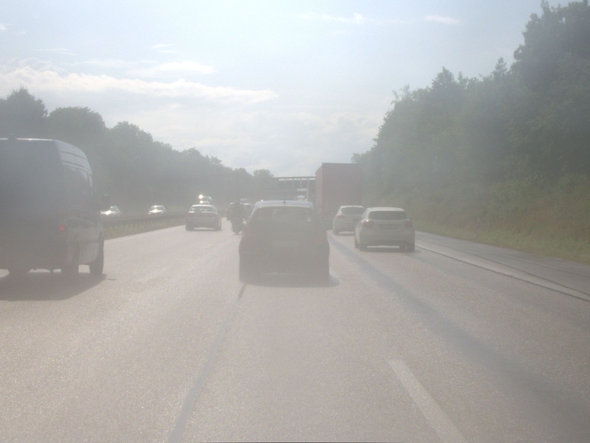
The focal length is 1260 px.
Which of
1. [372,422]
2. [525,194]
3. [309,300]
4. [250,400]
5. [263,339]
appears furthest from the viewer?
[525,194]

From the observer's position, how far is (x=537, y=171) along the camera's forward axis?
3011 inches

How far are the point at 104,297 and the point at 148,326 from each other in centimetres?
482

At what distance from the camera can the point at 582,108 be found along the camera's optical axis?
6378 cm

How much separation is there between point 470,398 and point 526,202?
5793 cm

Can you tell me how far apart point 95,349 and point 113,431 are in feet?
15.5

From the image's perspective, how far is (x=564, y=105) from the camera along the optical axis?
68.8 metres

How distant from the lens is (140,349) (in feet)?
42.7

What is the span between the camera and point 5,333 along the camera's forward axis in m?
14.4

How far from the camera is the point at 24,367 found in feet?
37.6

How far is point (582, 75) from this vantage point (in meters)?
62.7

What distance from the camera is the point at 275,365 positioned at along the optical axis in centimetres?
1183

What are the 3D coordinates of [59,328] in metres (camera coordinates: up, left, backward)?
(-1.27, 2.82, -15.13)

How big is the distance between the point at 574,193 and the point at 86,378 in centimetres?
5168

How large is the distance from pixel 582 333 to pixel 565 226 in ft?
132

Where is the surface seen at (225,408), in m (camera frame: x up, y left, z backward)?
(-1.37, 0.51, -9.31)

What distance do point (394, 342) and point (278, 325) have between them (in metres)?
2.28

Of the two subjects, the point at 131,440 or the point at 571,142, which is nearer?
the point at 131,440

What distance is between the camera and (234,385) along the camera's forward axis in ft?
34.5

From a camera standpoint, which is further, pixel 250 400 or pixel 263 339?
pixel 263 339

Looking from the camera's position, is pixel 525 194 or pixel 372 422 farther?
pixel 525 194

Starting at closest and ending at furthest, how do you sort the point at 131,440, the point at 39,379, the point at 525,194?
the point at 131,440
the point at 39,379
the point at 525,194

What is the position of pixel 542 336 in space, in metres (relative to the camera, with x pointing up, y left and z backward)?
(-1.31, -2.85, -14.58)
